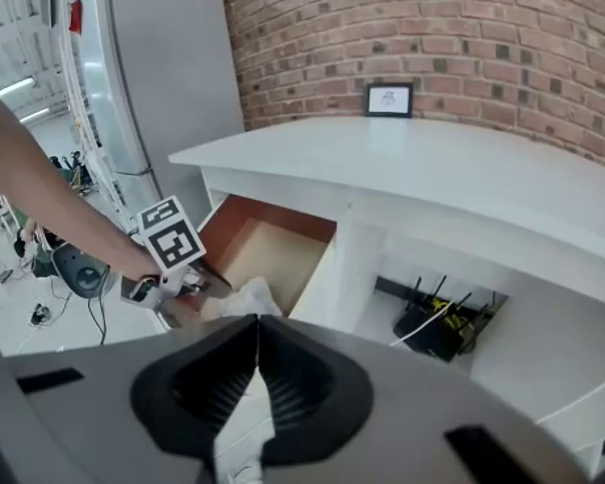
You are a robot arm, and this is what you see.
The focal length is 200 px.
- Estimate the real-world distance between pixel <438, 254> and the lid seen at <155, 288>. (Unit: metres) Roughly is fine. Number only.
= Not in view.
- whether pixel <188, 270> is farther from the viewer than pixel <387, 50>
(Y/N)
= N.
- How far away from the viewer does pixel <297, 72> sit? (Unit: metres) Roughly is fine. Number only.
= 0.63
